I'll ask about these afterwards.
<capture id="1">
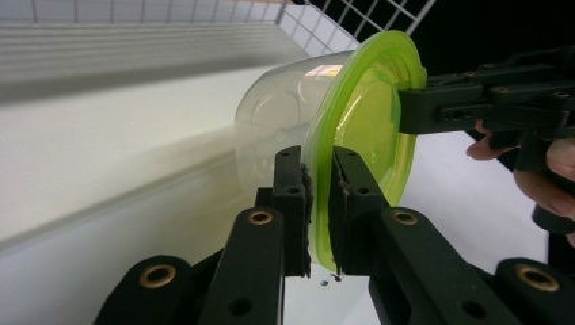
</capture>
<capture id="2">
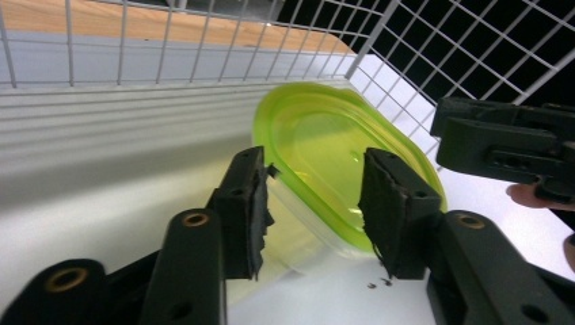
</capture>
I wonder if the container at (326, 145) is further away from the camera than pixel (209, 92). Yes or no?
no
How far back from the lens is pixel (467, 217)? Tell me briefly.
Depth: 6.6 centimeters.
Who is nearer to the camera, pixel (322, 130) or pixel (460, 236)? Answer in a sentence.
Pixel (460, 236) is in front.
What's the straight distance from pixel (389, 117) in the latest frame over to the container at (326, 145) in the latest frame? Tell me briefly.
Straight line: 24.7 centimeters.
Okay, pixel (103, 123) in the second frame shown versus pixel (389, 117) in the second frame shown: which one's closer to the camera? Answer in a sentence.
The closer one is pixel (103, 123) in the second frame shown.
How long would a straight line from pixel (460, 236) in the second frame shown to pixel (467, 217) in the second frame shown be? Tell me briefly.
About 0.8 centimeters.
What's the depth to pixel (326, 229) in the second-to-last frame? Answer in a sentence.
Pixel (326, 229) in the second-to-last frame sits about 10.4 centimeters away.
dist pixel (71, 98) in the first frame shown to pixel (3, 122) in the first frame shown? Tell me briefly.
Roughly 3.6 centimeters.
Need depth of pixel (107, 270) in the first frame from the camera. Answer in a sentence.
The depth is 14.5 centimeters.
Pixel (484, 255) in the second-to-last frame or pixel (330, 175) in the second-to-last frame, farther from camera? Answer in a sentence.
The more distant is pixel (484, 255) in the second-to-last frame.
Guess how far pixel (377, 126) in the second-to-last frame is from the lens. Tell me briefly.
15.2 centimeters from the camera.
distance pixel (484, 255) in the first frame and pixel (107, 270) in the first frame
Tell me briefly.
~31.7 centimeters
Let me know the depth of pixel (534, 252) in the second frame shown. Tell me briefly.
Roughly 32.6 centimeters.
